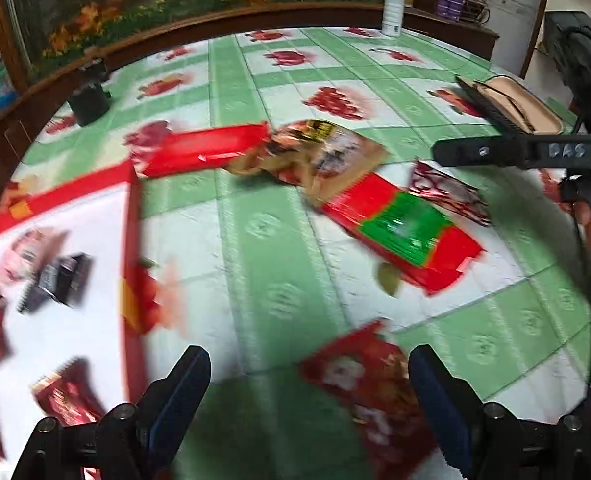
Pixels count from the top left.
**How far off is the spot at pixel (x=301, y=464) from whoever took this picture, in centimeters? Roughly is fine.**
11

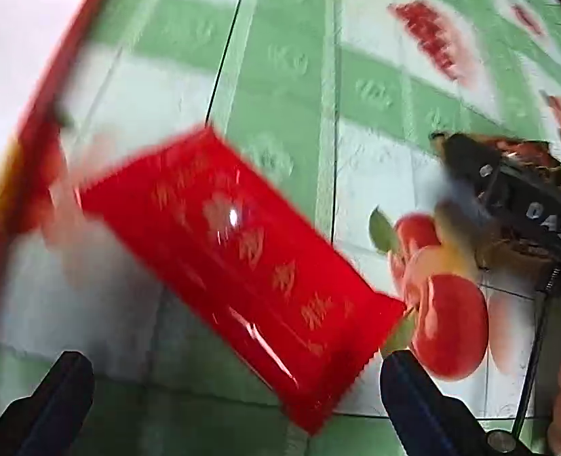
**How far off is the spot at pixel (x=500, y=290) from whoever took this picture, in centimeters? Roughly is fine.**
20

